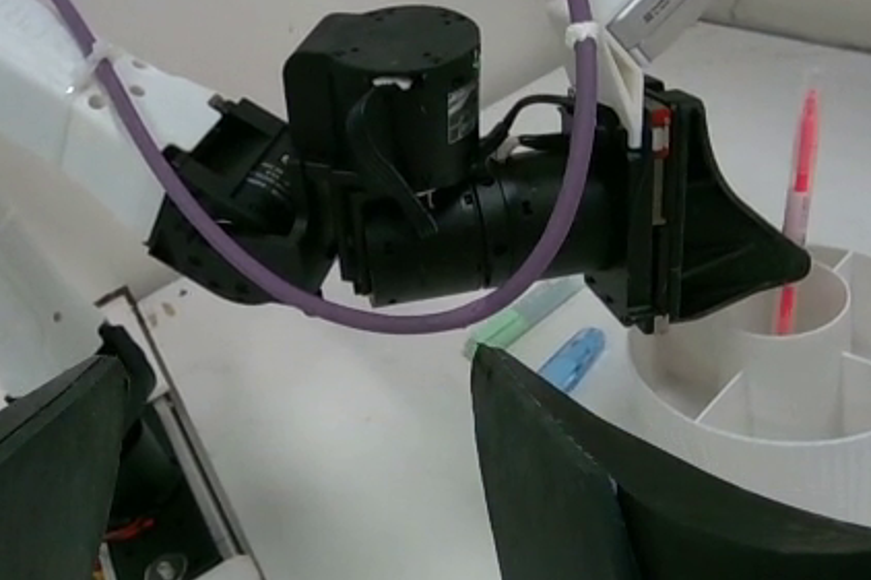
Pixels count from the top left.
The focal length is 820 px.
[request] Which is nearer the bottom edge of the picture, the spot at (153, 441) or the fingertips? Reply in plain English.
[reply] The spot at (153, 441) is closer to the bottom edge than the fingertips.
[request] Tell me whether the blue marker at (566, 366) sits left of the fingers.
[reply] no
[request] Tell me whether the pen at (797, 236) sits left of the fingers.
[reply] no
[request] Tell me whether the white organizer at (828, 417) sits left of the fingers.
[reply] no
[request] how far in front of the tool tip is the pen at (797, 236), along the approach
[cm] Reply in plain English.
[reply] Along the tool axis, the pen at (797, 236) sits beyond the tool tip by 16.4cm.
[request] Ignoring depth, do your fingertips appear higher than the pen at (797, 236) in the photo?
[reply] No.
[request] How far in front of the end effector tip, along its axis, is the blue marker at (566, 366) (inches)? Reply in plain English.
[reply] Along the gripper's pointing direction, the blue marker at (566, 366) lies ahead of the fingertips by 8.6in.
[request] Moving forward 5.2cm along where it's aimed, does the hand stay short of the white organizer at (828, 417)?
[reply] yes
